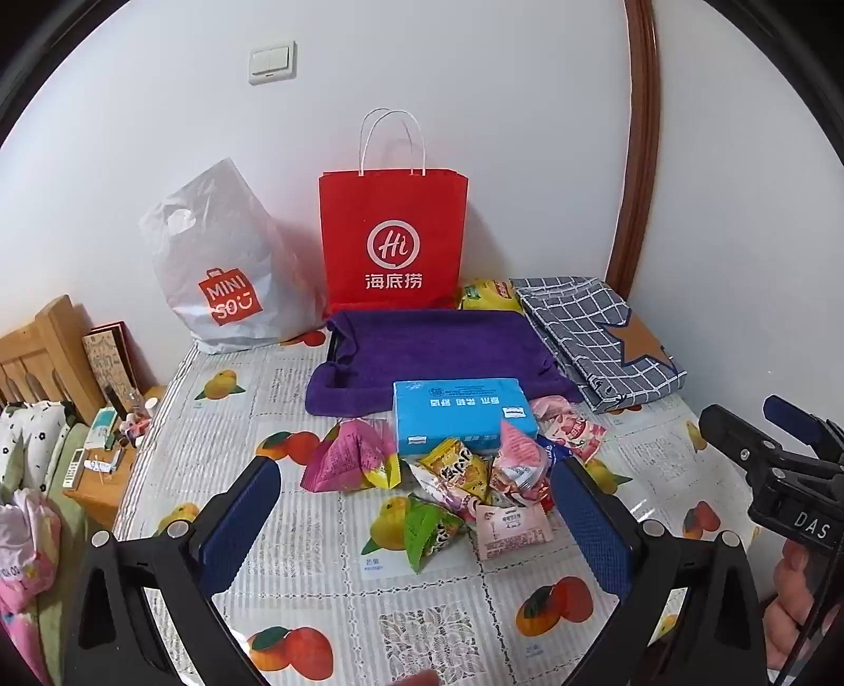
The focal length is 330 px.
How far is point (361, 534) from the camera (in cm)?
28.4
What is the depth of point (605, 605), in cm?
21.2
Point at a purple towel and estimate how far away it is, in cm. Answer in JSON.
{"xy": [382, 349], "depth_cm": 52.5}
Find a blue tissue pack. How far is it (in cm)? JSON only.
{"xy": [467, 410], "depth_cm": 34.6}
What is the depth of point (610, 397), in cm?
40.5
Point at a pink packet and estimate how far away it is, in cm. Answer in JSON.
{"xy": [505, 530], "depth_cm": 27.0}
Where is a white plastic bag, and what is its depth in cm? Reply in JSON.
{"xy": [230, 277], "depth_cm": 42.4}
